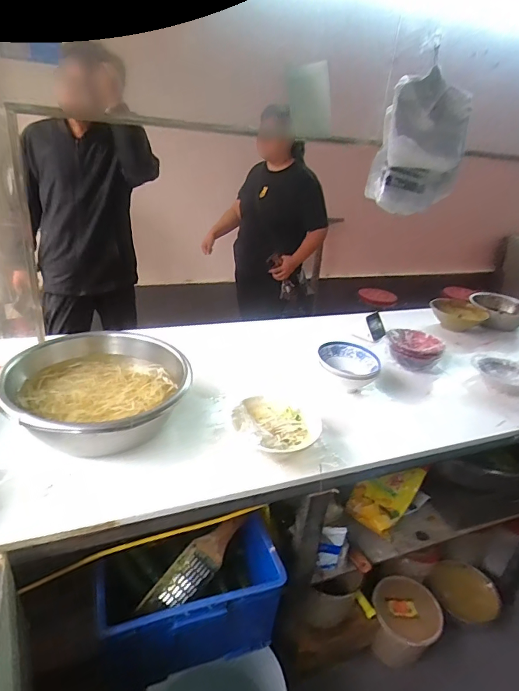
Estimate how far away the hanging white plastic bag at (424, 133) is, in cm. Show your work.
Edges: (439, 31), (395, 214)
Actual size: about 52.2 cm
Size in pixels = sqrt((439 - 395)^2 + (214 - 31)^2) = 188 px
Focal length: about 450 px
Distance = focal length * actual size / size in pixels = 450 * 52.2 / 188 = 124.9 cm
